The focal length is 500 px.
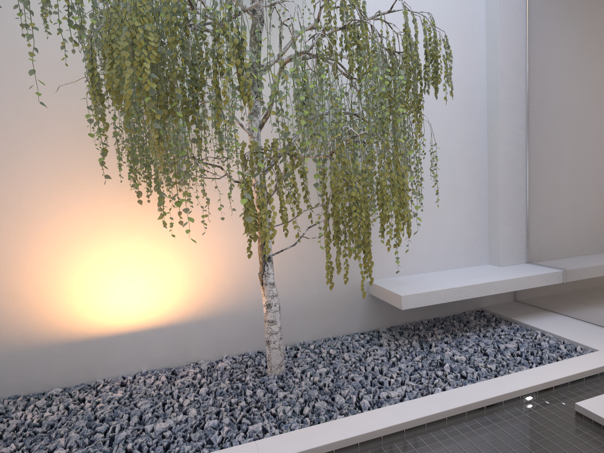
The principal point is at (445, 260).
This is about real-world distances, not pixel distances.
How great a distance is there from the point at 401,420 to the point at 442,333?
1525 millimetres

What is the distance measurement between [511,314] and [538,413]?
1.75 m

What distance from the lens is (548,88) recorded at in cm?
404

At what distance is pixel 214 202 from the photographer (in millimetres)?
3426

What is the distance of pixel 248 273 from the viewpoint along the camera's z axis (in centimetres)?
359

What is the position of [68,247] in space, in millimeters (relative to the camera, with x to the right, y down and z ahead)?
(-2317, -78, 3074)

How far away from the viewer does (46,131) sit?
2958 mm

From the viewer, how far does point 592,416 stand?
2419mm

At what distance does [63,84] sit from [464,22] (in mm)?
2864

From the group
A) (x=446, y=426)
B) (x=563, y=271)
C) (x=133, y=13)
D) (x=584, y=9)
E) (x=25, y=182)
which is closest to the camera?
(x=133, y=13)

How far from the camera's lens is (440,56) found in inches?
112

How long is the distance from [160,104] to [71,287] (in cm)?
180

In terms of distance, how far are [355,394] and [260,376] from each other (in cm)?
78

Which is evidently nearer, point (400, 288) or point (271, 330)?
point (271, 330)

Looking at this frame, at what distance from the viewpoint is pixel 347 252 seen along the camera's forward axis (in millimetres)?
3913

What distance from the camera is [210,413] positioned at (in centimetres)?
266

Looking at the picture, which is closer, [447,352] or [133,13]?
[133,13]

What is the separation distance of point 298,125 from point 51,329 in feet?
6.97

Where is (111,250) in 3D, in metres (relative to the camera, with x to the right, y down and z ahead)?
(-2.12, -0.06, 3.18)

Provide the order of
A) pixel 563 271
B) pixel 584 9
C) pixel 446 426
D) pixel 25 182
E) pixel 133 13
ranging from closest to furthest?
1. pixel 133 13
2. pixel 446 426
3. pixel 25 182
4. pixel 584 9
5. pixel 563 271

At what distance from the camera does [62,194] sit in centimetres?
303

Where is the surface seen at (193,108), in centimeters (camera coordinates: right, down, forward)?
(-103, -62, 204)

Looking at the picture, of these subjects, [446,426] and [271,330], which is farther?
[271,330]
